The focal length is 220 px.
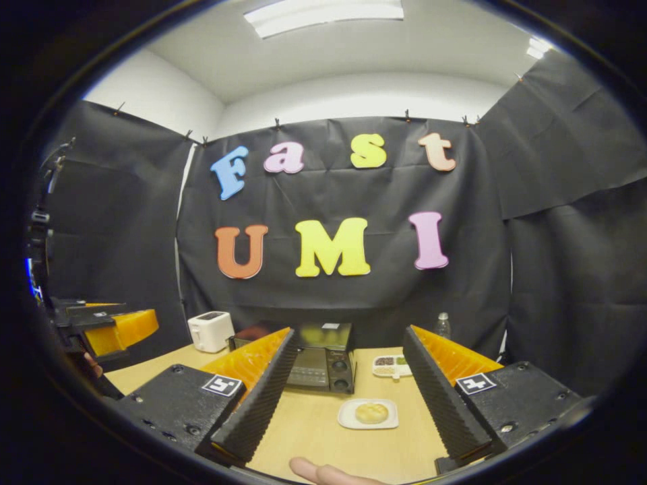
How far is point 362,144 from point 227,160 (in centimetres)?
79.6

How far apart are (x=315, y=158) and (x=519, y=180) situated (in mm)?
1075

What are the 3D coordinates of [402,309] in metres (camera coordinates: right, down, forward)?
(0.355, 0.351, 0.896)

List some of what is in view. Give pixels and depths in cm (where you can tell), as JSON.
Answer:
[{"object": "oven", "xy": [322, 368], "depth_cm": 47.1}, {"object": "small white plate", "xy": [351, 420]}]

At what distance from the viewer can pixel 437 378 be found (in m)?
0.070

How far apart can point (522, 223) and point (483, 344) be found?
28.90 inches

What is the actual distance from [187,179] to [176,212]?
24.7 centimetres

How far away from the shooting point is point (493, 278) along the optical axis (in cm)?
80.6

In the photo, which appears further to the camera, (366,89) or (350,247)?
(366,89)

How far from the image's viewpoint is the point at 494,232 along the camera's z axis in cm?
84.4

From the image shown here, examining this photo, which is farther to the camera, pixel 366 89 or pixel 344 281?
pixel 366 89

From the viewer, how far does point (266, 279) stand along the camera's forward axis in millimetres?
1030

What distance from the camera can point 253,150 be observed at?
1.132 metres

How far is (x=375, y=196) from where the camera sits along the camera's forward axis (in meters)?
1.020

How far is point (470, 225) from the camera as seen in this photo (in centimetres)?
89.6

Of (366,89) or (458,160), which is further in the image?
(366,89)

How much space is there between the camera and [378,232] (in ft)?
3.249

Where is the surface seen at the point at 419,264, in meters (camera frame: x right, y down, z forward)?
(0.438, 0.114, 0.911)
